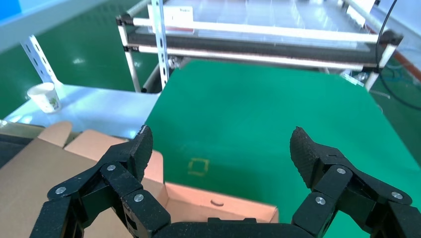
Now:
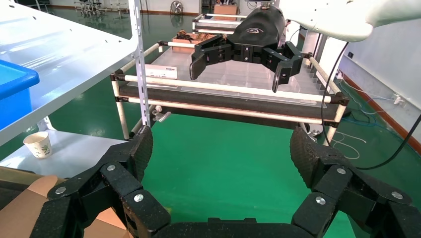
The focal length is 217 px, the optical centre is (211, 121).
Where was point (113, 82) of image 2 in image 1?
[120, 28]
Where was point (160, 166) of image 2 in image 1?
[188, 115]
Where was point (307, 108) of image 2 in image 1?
[346, 52]
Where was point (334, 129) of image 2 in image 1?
[376, 76]
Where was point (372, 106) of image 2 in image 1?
[398, 60]
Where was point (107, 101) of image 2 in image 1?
[111, 61]
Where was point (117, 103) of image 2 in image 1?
[127, 53]
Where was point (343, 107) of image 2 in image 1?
[393, 48]
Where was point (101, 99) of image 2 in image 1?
[105, 59]
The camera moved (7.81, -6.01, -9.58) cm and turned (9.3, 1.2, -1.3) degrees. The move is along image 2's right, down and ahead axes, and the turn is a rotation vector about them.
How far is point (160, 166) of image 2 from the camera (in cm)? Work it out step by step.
In image 1: (188, 115)
Lens distortion: small
Without the rotation = (188, 115) rotated by (-9.3, -1.2, 1.3) degrees = (183, 150)
Parallax in x = 183 − 160 = 23 px
Pixels from centre = 183 − 211 = -28 px
Depth = (focal length × move right − pixels from centre × move ahead) / parallax = (217 × 7.81 − (-28) × (-9.58)) / 23 = (1694.77 − 268.24) / 23 = 1426.53 / 23 = 62.0 cm
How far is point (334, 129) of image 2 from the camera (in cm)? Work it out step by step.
In image 1: (376, 76)
Lens distortion: small
Without the rotation = (376, 76) rotated by (-9.3, -1.2, 1.3) degrees = (367, 116)
Parallax in x = 367 − 334 = 33 px
Pixels from centre = 367 − 211 = 156 px
Depth = (focal length × move right − pixels from centre × move ahead) / parallax = (217 × 7.81 − 156 × (-9.58)) / 33 = (1694.77 − (-1494.48)) / 33 = 3189.25 / 33 = 96.6 cm
